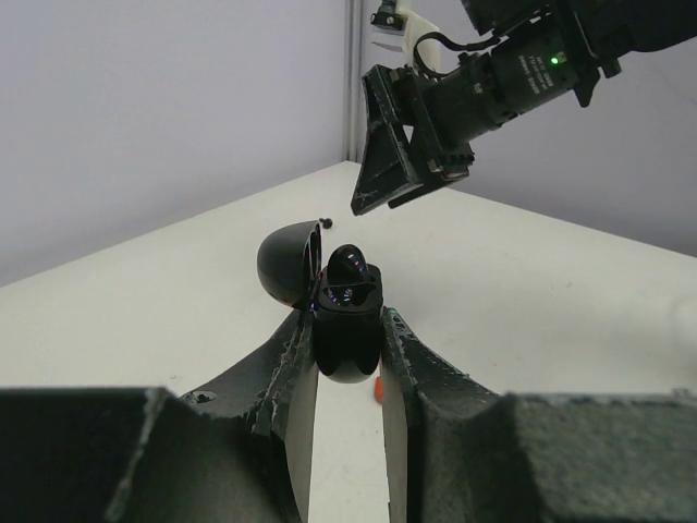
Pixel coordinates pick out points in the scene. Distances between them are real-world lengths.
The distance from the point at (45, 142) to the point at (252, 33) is 357 millimeters.
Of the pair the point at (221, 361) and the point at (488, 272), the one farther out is the point at (488, 272).
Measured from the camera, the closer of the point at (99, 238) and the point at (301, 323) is the point at (301, 323).
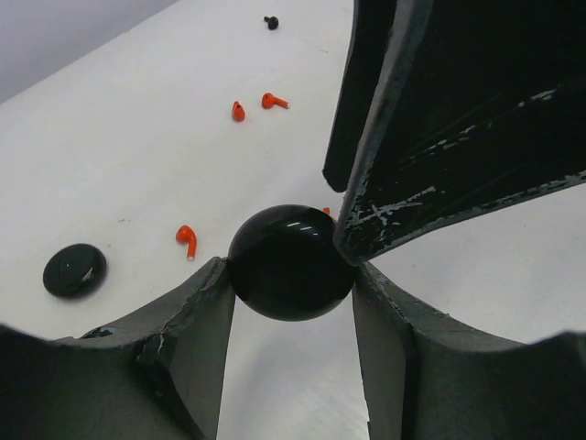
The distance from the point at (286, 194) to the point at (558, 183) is 259 millimeters.
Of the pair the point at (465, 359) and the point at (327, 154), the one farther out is the point at (327, 154).
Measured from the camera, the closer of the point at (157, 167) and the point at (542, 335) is the point at (542, 335).
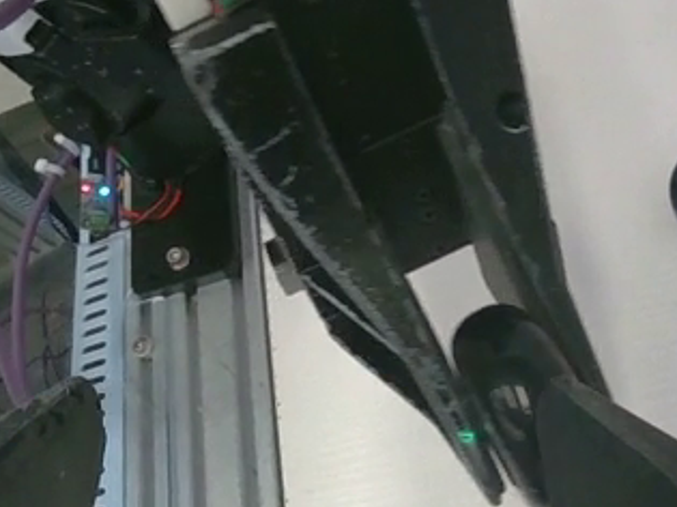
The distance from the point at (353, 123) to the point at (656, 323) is 231 millimeters.
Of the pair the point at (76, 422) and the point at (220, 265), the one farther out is the point at (220, 265).
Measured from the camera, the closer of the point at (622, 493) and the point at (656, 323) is the point at (622, 493).
